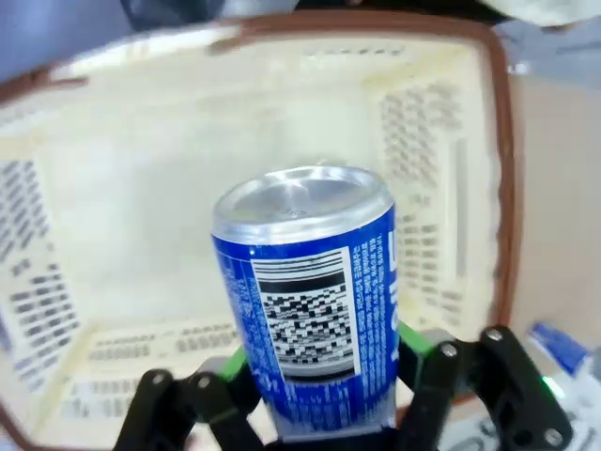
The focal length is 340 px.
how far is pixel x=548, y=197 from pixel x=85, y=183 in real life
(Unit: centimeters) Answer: 62.0 centimeters
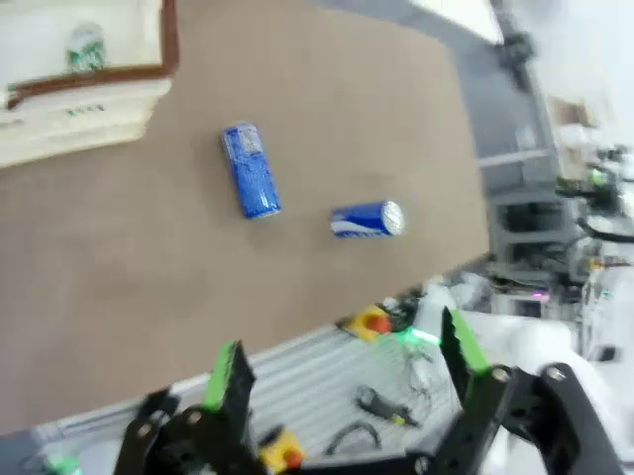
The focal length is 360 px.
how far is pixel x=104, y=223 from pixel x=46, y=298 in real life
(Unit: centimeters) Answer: 12.7 centimeters
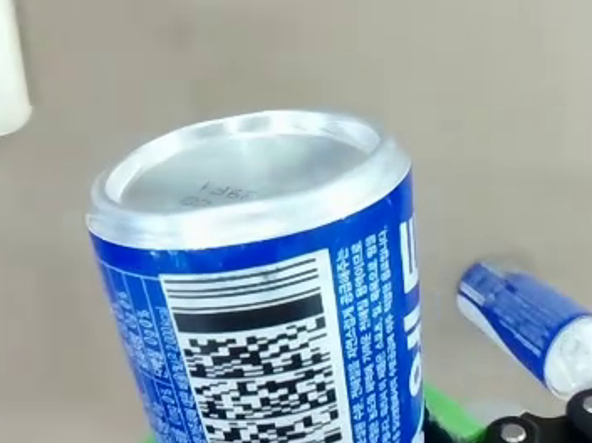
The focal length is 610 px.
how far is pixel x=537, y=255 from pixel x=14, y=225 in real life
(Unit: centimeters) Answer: 38.6 centimeters
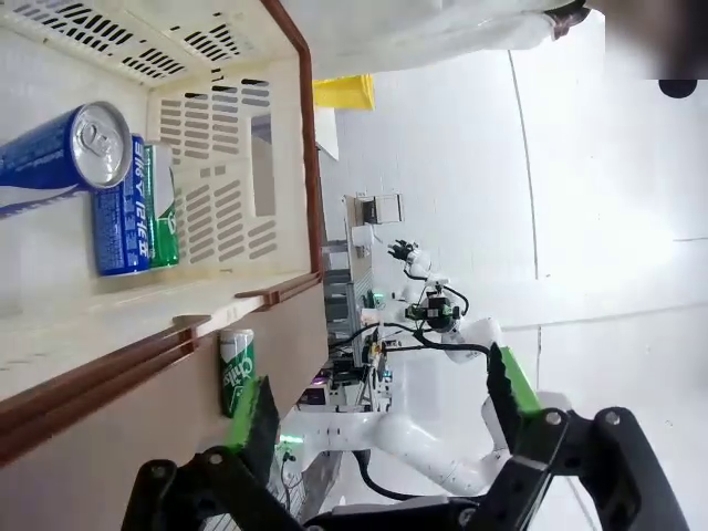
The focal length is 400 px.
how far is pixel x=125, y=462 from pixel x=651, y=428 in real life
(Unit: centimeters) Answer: 583.0 centimeters
